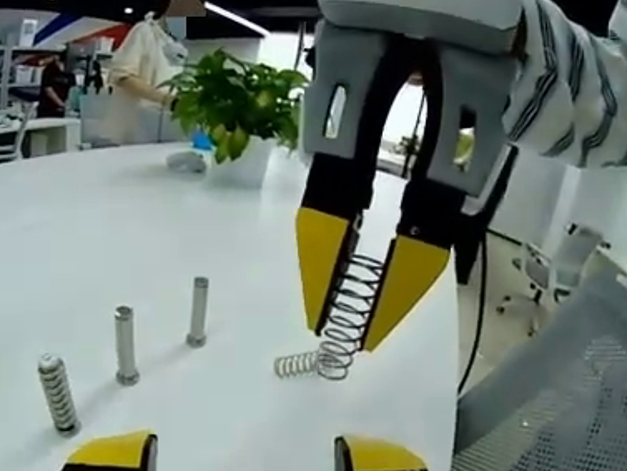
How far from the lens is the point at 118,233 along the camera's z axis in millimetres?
435

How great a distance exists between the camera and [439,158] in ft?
0.402

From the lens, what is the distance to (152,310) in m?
0.294

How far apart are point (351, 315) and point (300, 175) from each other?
108.7 centimetres

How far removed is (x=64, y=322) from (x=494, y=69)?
0.340 m

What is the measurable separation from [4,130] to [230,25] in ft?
15.631

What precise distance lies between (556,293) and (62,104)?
18.469 feet

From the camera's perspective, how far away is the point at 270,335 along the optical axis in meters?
0.305

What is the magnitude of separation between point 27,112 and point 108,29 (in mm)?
4171

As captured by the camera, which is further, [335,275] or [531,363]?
[531,363]

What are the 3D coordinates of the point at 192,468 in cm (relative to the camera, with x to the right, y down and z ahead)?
(-6.5, 13.1, 15.8)

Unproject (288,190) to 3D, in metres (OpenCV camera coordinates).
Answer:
(-0.063, -0.117, 0.913)

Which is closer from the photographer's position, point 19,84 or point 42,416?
point 42,416

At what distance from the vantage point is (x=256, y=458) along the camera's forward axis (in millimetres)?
178

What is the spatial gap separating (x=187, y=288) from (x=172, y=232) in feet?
0.541

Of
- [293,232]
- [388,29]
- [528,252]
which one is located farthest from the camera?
[528,252]

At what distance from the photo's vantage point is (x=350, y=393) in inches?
10.02

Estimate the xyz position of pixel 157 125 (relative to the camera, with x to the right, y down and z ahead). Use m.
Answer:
(-0.690, -0.521, 1.442)

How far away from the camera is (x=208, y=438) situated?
0.598 feet

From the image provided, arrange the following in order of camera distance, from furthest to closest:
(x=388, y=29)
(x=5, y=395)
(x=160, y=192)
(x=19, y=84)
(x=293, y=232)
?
(x=19, y=84) → (x=160, y=192) → (x=293, y=232) → (x=5, y=395) → (x=388, y=29)

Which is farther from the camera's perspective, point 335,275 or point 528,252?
point 528,252

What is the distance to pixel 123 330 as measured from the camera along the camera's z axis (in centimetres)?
18.9

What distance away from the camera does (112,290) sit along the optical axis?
30.4cm
